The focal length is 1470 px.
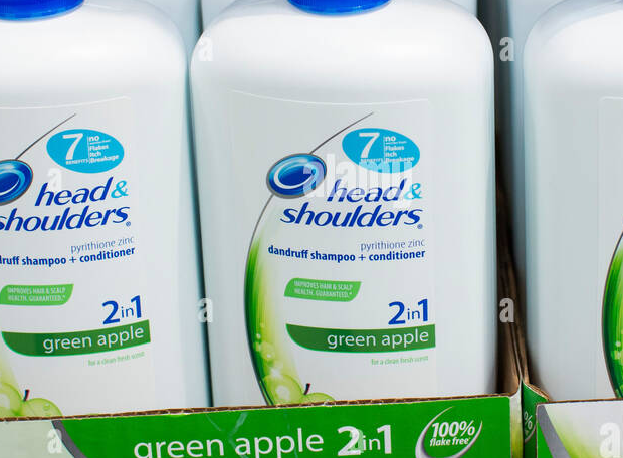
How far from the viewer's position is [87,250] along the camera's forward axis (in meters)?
0.84

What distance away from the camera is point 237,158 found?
2.74 feet

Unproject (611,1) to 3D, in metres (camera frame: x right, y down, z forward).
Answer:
(0.17, -0.13, 0.82)

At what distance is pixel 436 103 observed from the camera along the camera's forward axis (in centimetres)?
81

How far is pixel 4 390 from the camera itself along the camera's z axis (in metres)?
0.88

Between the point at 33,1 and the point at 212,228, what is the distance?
17cm

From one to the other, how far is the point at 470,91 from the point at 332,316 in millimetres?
152

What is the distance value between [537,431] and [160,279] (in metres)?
0.24

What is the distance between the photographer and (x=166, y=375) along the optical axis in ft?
2.92

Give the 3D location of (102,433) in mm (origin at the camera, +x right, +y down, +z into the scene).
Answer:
(-110, 108, 781)

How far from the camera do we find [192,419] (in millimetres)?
779

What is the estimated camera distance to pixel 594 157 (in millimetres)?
811

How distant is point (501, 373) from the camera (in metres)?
0.93

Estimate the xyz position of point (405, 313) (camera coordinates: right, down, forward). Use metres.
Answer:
(0.05, 0.05, 0.85)

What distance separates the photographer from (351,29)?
81 centimetres

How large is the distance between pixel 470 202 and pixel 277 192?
0.37ft

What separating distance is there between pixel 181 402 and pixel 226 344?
5 centimetres

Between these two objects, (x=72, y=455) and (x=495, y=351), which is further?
(x=495, y=351)

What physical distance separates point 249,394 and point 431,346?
12 centimetres
